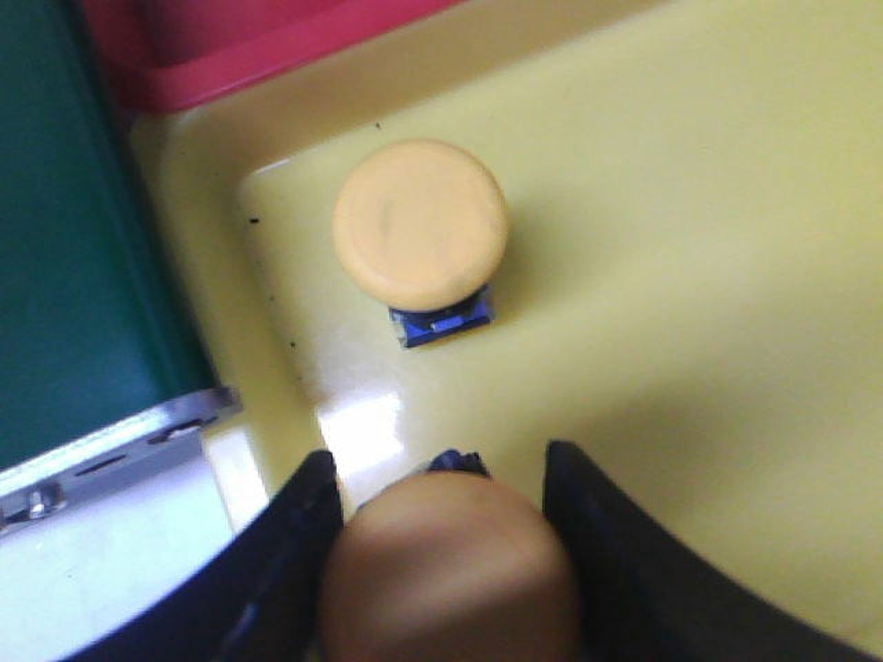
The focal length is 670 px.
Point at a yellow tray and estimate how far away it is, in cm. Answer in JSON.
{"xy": [682, 152], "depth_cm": 22.1}
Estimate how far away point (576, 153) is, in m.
0.219
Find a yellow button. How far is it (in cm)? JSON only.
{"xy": [421, 228], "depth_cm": 13.8}
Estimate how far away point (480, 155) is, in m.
0.219
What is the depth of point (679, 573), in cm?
7.6
